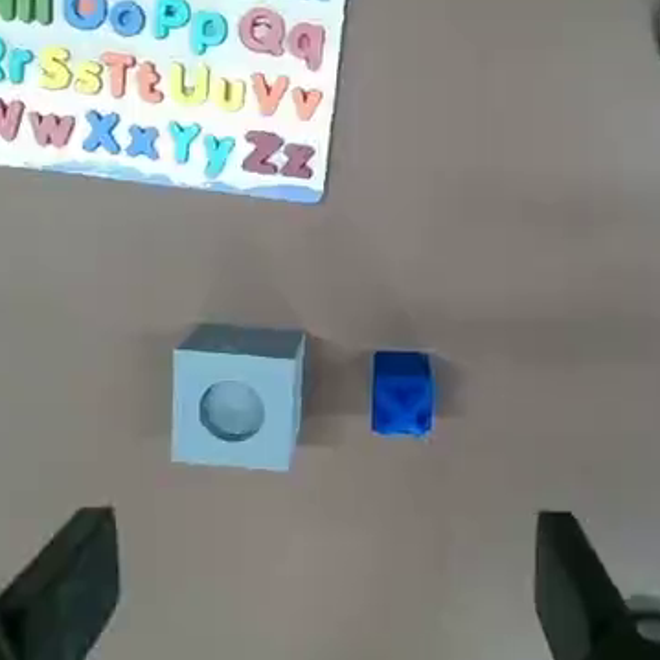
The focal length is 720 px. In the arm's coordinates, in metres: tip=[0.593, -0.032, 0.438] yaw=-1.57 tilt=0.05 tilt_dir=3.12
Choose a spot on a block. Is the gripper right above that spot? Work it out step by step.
Block: at (238, 375)
Going straight down, the gripper lands at: (368, 255)
Gap right in the picture ≈ -0.097 m
Gap up in the picture ≈ -0.081 m
Picture right, in the arm's axes = (cos(yaw), sin(yaw)) = (cos(-1.57), sin(-1.57)) = (0.001, -1.000)
Picture up, in the arm's axes = (-sin(yaw), cos(yaw)) = (1.000, 0.001)
Move = gap right · picture right + gap up · picture up = -0.097 · (0.001, -1.000) + (-0.081) · (1.000, 0.001) = (-0.081, 0.097) m
New position = tip + move = (0.593, -0.032) + (-0.081, 0.097) = (0.512, 0.065) m
Distance to move = √((-0.081)² + 0.097²) = 0.126 m
Lined up (within 0.02 m)? 0.126 ≥ 0.02, so no
